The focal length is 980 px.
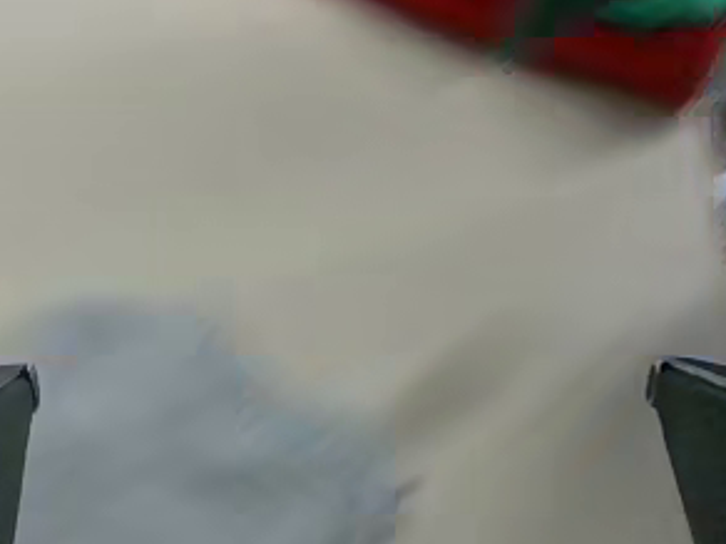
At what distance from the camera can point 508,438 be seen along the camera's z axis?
0.873ft

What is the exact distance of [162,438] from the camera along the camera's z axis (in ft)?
0.719

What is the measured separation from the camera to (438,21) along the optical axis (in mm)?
413

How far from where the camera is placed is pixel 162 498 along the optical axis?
8.23 inches

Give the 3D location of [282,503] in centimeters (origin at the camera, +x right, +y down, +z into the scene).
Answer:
(-1.9, 5.3, 22.0)

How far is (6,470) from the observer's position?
0.090 meters

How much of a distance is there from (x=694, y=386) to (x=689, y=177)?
12.85 inches

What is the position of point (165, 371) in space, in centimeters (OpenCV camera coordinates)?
(-4.8, 2.4, 23.3)

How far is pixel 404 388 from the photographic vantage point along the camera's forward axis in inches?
10.32

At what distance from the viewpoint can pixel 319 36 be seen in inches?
14.89

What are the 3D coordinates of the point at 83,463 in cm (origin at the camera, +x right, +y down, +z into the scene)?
(-6.1, 4.2, 20.7)

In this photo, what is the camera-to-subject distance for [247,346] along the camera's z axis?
9.81 inches

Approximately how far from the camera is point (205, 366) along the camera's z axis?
0.239m
